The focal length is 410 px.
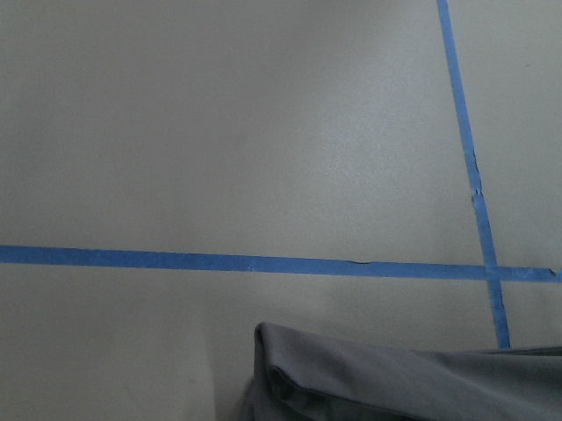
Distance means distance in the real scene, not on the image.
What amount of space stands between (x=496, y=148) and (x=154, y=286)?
274 mm

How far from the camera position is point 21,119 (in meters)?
0.262

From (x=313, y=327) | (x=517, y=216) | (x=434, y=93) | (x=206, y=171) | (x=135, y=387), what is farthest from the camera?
(x=434, y=93)

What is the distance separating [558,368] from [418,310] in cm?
8.9

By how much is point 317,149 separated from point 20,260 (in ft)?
0.650

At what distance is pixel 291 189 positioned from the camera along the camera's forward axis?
0.909ft

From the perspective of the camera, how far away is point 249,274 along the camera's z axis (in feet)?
0.830

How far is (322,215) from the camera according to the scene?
0.274 m

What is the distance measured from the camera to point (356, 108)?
1.019 ft

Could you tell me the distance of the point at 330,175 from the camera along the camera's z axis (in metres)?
0.286

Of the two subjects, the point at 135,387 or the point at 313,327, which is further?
the point at 313,327

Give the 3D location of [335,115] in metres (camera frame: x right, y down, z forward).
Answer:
(0.041, -0.073, 0.305)

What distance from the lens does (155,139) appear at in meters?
0.273

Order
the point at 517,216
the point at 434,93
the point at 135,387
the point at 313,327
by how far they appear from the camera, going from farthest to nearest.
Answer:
1. the point at 434,93
2. the point at 517,216
3. the point at 313,327
4. the point at 135,387

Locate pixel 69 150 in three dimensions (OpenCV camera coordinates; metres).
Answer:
(-0.135, -0.040, 0.260)

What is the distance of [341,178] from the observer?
11.29 inches

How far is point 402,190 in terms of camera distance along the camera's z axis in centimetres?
29.3

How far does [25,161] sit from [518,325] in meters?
0.337

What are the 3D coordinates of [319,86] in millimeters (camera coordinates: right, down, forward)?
(29, -97, 312)

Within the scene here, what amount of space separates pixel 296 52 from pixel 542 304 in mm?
257

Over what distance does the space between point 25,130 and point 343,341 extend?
0.239m

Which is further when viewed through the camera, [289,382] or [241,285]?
[241,285]
